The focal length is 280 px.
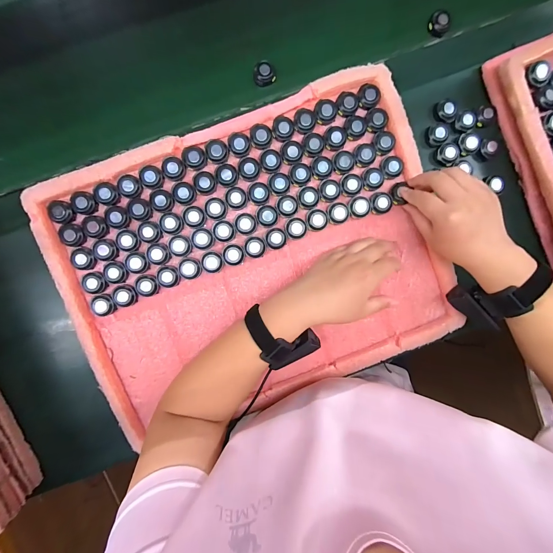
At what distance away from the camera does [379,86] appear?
37.4 cm

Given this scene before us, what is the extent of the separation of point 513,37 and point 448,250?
1.112 feet

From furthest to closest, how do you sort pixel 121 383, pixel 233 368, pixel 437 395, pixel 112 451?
pixel 437 395 → pixel 112 451 → pixel 121 383 → pixel 233 368

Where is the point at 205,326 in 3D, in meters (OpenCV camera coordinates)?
(-0.098, 0.070, 0.394)

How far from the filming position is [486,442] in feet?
0.773

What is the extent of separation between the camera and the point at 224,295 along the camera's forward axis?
39.4cm

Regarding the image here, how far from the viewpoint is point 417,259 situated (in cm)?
40.2

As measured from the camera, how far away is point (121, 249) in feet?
1.226

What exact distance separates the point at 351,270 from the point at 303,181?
14.7 cm

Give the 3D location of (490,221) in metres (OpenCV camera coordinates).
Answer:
(0.243, -0.062, 0.323)

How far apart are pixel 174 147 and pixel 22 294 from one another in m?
0.312

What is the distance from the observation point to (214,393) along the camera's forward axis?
335 mm

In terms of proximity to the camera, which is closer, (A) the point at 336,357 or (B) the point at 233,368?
(B) the point at 233,368

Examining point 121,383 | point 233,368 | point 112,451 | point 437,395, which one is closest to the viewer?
point 233,368

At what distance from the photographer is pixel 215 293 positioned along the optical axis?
1.288 feet

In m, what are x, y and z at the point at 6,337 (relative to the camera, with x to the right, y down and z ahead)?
(-0.384, 0.086, 0.404)

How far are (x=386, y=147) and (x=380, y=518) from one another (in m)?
0.400

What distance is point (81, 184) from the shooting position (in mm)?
356

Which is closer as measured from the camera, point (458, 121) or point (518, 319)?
point (518, 319)

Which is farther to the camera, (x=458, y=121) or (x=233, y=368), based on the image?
(x=458, y=121)

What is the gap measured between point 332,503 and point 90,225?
39.8 centimetres

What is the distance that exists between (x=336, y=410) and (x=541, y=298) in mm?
264

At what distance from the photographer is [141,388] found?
396 millimetres
